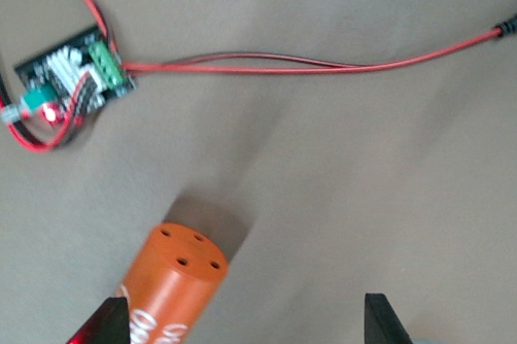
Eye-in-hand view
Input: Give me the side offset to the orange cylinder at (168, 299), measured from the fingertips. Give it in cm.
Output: Left: 4.0 centimeters.
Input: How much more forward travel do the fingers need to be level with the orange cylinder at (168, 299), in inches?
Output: 1.0 inches.
